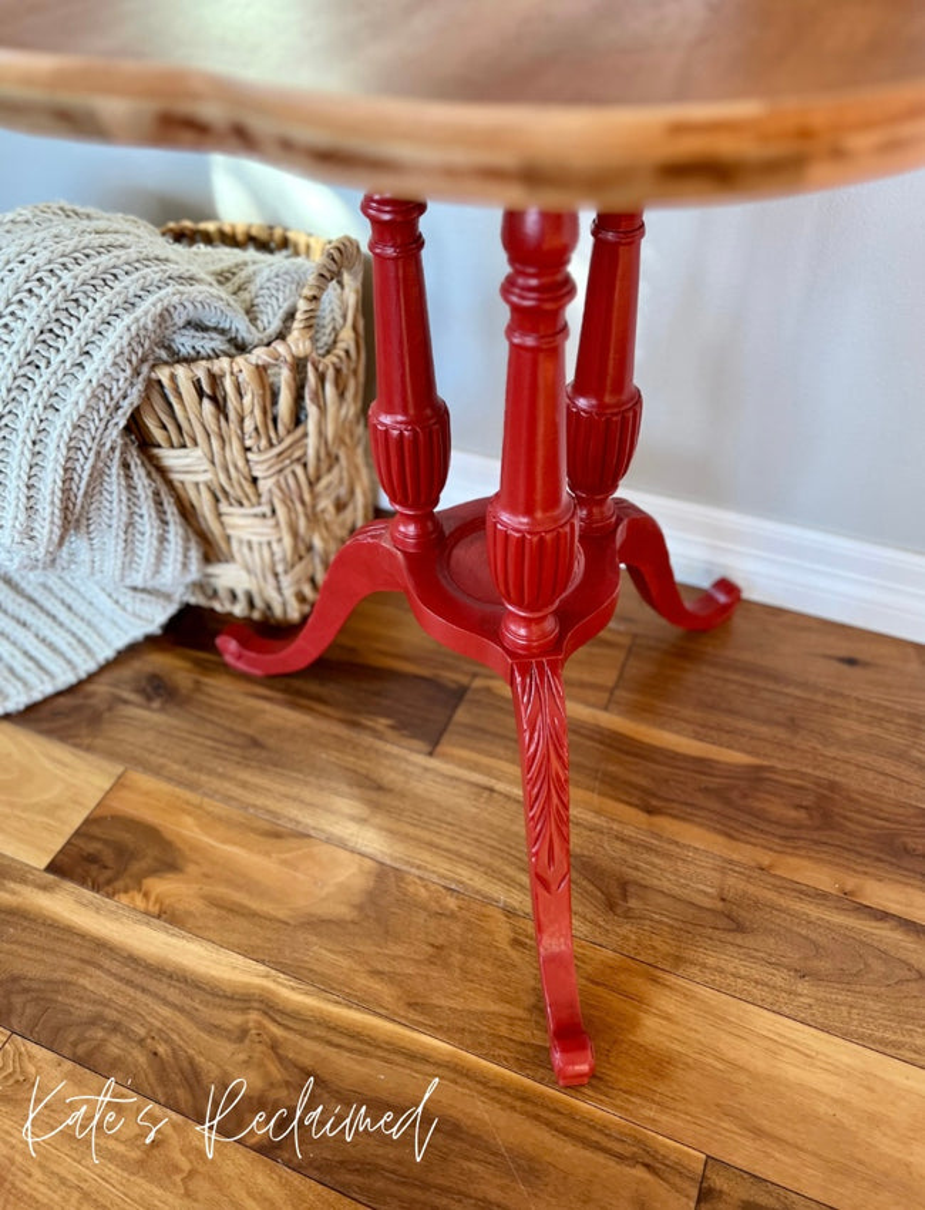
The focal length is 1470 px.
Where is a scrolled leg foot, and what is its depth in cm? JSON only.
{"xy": [550, 859], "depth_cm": 107.1}
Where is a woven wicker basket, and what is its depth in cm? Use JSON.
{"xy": [268, 442], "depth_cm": 123.5}
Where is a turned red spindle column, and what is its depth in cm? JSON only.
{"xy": [532, 432], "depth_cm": 93.2}
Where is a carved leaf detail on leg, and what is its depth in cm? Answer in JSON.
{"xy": [545, 767], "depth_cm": 106.9}
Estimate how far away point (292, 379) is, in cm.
121.9
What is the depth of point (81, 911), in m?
1.182
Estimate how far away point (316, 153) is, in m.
0.712
